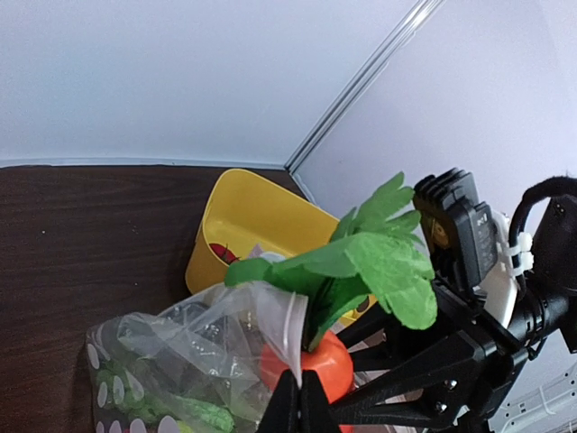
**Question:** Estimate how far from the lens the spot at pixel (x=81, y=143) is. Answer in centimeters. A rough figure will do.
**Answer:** 42 centimeters

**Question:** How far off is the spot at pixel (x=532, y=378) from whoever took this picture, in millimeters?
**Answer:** 495 millimeters

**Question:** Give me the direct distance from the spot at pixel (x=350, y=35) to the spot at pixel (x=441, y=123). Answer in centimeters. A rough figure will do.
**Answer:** 28 centimeters

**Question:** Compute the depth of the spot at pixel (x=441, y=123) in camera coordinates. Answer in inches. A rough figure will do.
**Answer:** 24 inches

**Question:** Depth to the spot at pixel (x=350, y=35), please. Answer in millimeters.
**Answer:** 576 millimeters

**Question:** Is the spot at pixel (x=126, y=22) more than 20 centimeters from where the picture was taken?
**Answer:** yes

